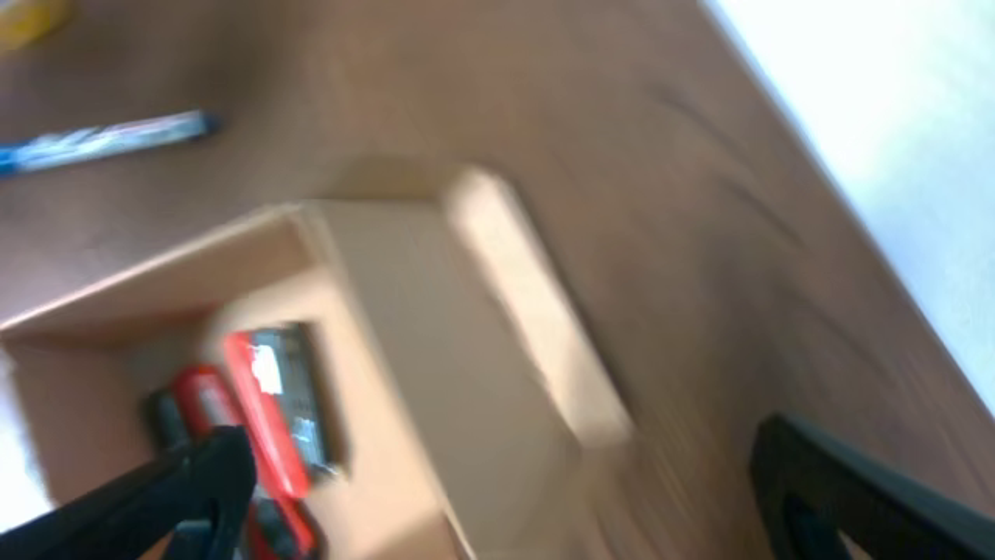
- How far ahead of your fingertips is the box at (x=471, y=397), counting only the way the gripper faces?
- 16.2 centimetres
- If the gripper were to line up with the box at (x=471, y=397), would it shift left or right?
- left
